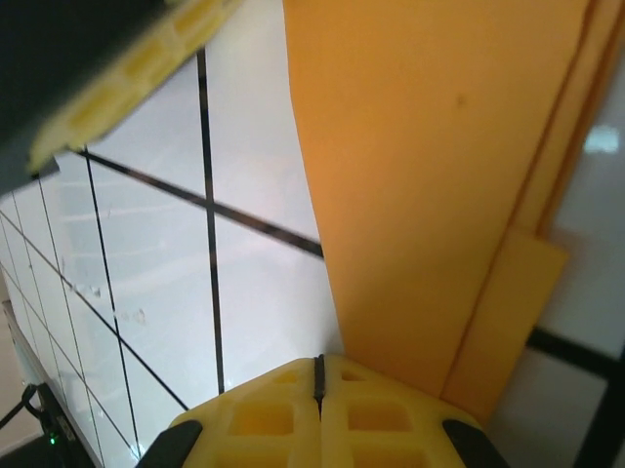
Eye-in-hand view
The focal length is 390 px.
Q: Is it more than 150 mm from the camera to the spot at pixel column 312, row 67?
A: no
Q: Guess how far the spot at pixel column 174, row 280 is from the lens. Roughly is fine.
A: approximately 144 mm
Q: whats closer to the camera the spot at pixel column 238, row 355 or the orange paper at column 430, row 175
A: the orange paper at column 430, row 175
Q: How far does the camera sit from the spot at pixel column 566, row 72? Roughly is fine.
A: approximately 48 mm
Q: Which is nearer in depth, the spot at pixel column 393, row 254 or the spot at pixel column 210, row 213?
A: the spot at pixel column 393, row 254
